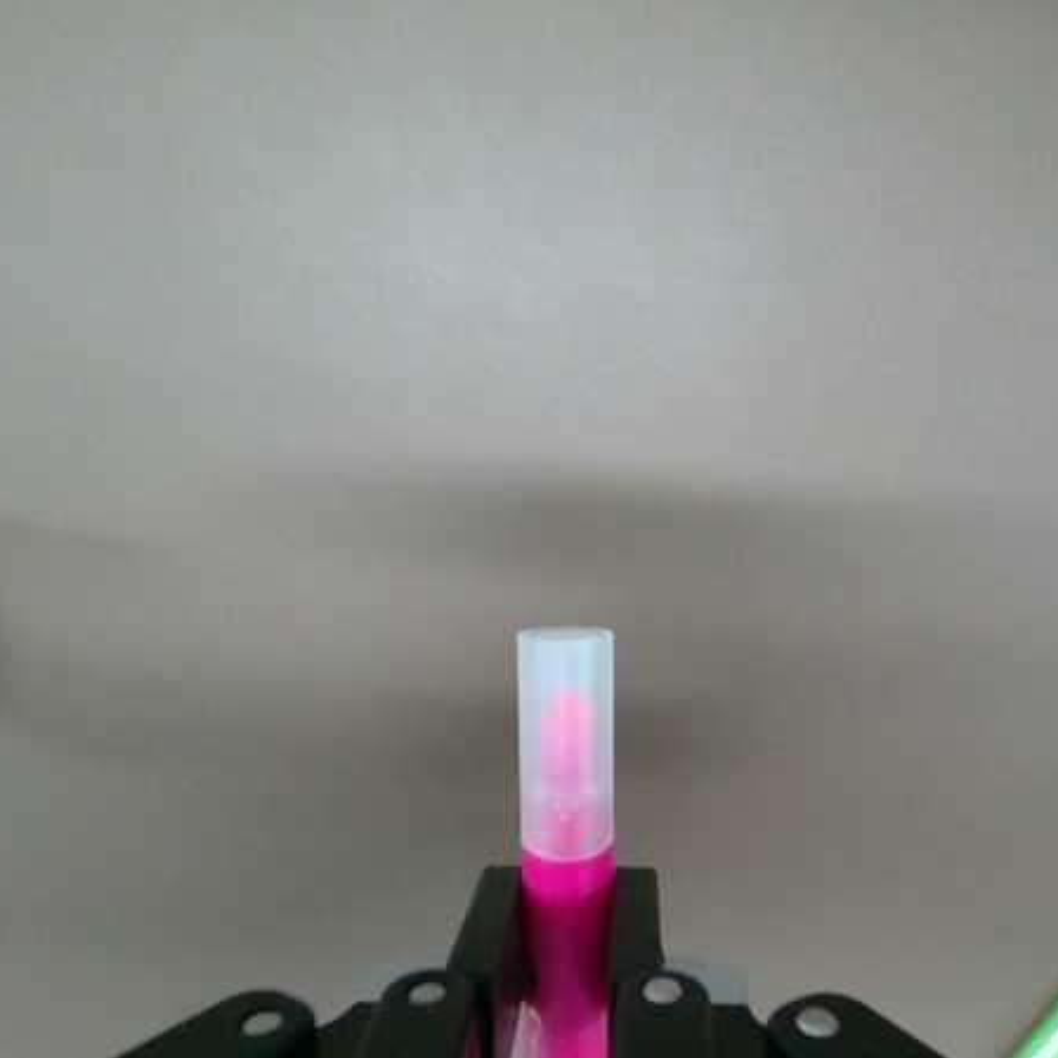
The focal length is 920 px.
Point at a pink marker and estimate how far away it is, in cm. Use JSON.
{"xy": [560, 662], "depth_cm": 14.2}
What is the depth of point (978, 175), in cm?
32.4
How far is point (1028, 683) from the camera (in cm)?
36.6
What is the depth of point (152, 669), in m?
0.35
